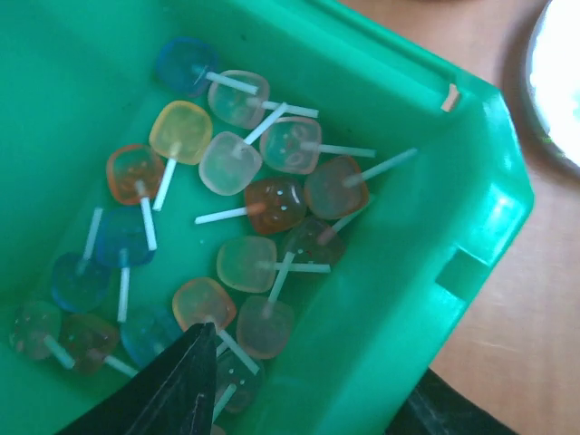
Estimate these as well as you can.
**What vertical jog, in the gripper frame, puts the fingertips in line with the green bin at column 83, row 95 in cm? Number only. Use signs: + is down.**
-6.0

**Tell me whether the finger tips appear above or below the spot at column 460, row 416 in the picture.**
above

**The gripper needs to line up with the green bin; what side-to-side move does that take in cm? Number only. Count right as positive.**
-6.9

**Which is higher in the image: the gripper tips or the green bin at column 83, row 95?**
the green bin at column 83, row 95

